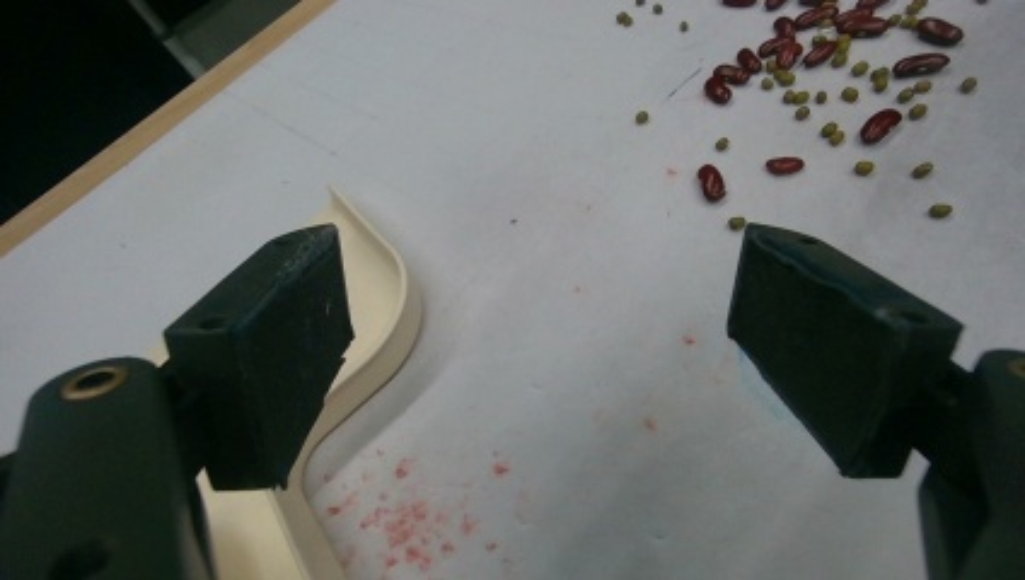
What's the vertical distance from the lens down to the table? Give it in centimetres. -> 15.1 cm
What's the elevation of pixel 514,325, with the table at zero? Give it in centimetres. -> 0.0 cm
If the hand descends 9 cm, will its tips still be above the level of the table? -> No
